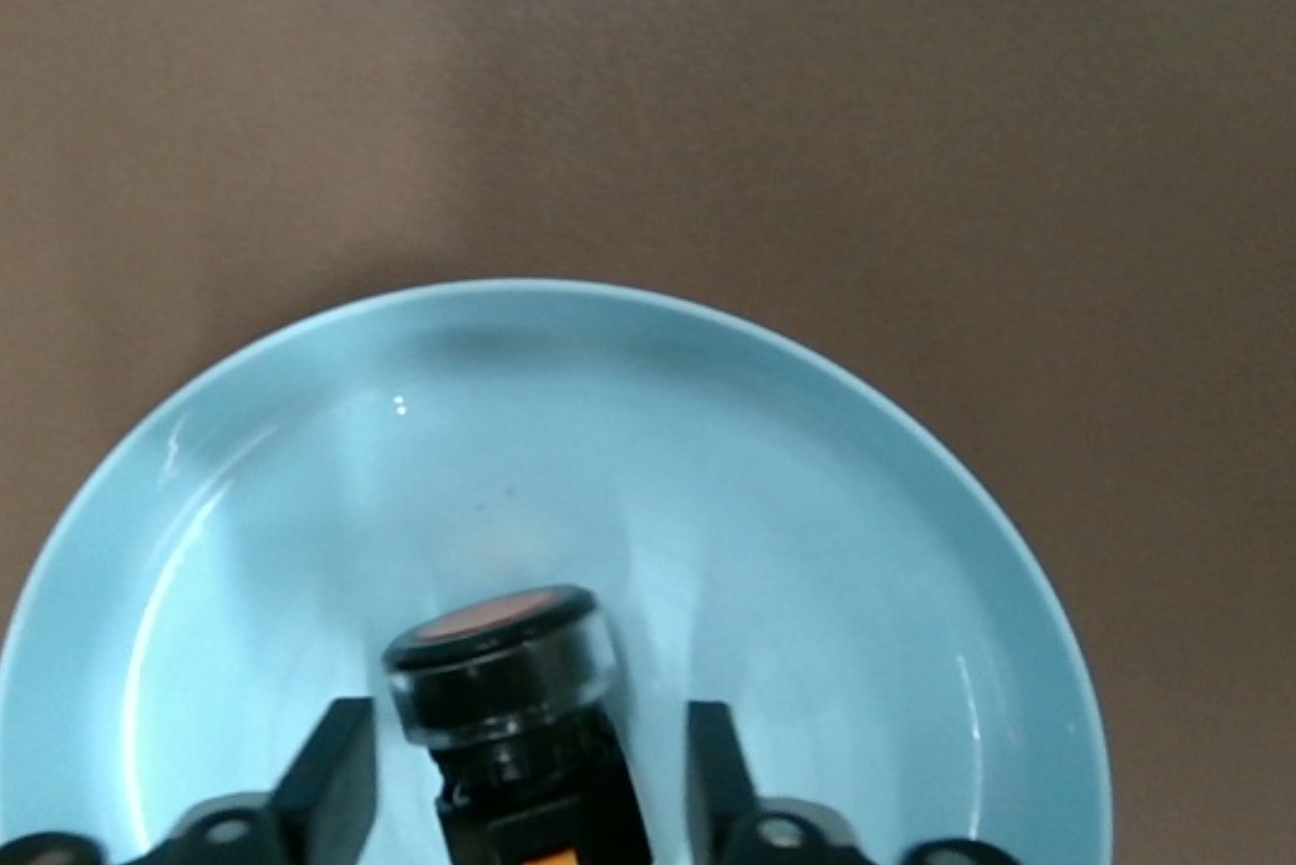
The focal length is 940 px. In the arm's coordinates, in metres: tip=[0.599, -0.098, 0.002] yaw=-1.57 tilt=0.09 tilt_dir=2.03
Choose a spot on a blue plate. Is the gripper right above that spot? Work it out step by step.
Blue plate: at (425, 451)
Where the gripper would land: (527, 780)
Error right in the picture ≈ -0.016 m
Error up in the picture ≈ 0.059 m
Picture right, in the arm's axes = (cos(yaw), sin(yaw)) = (cos(-1.57), sin(-1.57)) = (0.001, -1.000)
Picture up, in the arm's axes = (-sin(yaw), cos(yaw)) = (1.000, 0.001)
Move = error right × picture right + error up × picture up = -0.016 × (0.001, -1.000) + 0.059 × (1.000, 0.001) = (0.059, 0.016) m
New position = tip + move = (0.599, -0.098) + (0.059, 0.016) = (0.658, -0.082) m
Length of the move = √(0.059² + 0.016²) = 0.061 m
Lined up (within 0.02 m)? 0.061 ≥ 0.02, so no
